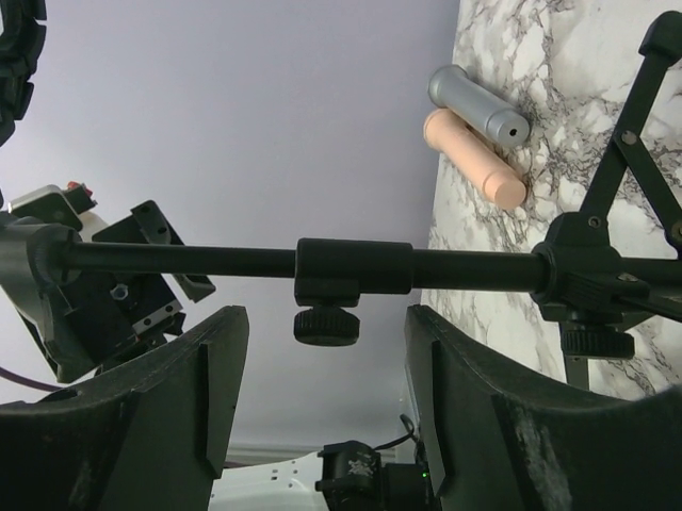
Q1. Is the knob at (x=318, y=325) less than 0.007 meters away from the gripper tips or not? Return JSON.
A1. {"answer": false}

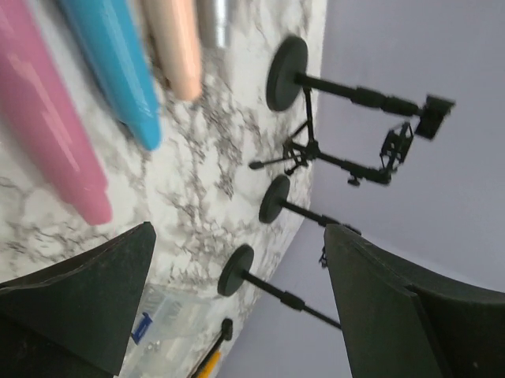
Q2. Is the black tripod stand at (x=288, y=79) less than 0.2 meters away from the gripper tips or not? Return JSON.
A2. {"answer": false}

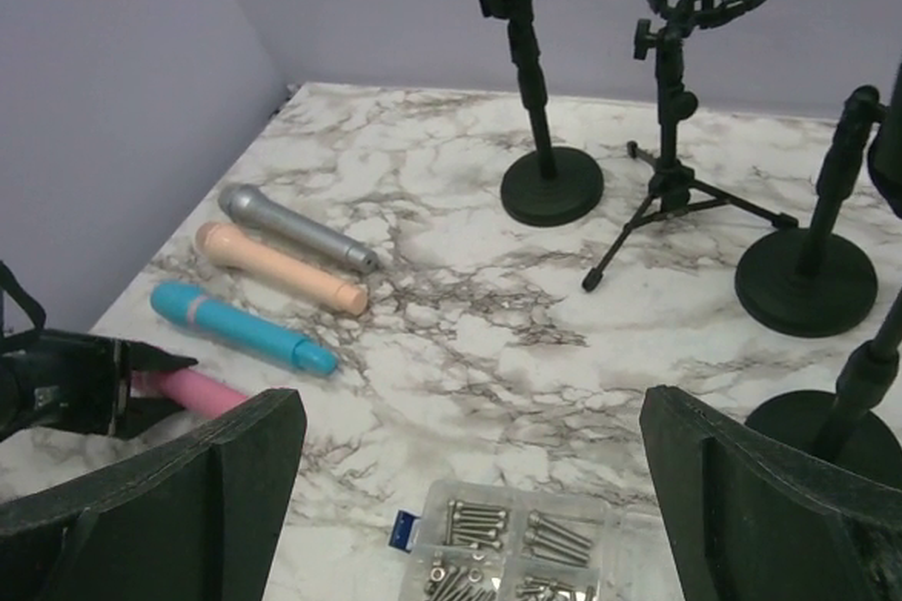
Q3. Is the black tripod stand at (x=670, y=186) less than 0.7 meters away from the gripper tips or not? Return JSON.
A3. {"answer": true}

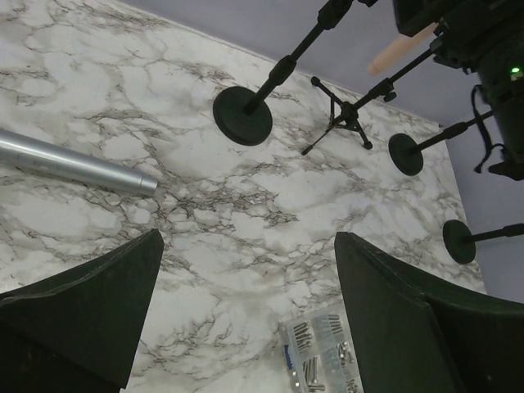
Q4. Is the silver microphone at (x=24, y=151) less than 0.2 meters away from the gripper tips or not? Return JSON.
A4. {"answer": false}

